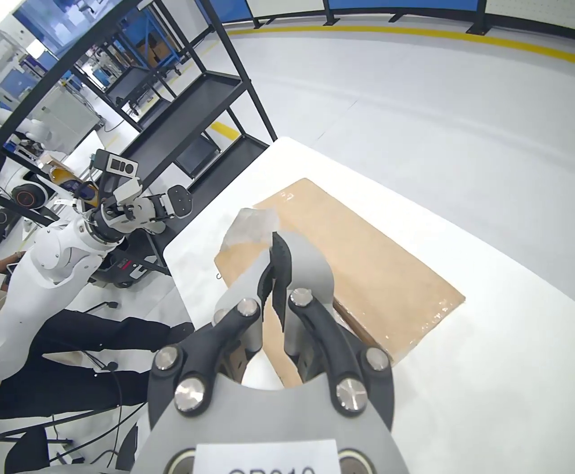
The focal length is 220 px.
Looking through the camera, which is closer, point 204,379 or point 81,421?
point 204,379

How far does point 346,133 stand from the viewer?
1.419 m

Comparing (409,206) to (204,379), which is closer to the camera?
(204,379)

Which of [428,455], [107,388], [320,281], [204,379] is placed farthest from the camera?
[107,388]

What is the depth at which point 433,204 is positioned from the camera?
3.328 feet

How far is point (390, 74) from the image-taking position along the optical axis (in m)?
1.500

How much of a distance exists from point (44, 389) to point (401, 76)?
240.7cm

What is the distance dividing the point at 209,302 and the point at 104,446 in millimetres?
1430

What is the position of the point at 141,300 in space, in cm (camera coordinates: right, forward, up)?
(-98.9, 153.7, -42.7)

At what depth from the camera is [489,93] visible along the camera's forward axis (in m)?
1.127

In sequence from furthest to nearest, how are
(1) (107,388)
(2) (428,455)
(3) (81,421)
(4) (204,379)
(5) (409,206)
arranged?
(3) (81,421)
(1) (107,388)
(5) (409,206)
(2) (428,455)
(4) (204,379)

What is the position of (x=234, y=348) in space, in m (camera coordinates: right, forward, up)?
(-0.016, 0.078, -0.039)

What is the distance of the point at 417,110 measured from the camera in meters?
1.276

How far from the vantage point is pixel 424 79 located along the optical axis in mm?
1358

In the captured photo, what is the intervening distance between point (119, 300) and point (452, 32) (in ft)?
10.760

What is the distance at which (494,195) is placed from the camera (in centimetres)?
91.9

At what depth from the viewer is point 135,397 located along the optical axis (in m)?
0.867

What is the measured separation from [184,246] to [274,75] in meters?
2.214

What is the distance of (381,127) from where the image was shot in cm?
132.6

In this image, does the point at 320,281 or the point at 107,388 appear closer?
the point at 320,281

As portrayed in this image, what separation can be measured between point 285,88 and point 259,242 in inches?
83.40

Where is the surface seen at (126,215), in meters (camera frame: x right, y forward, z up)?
(-0.240, 0.333, 0.040)

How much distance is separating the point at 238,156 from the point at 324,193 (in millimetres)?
893
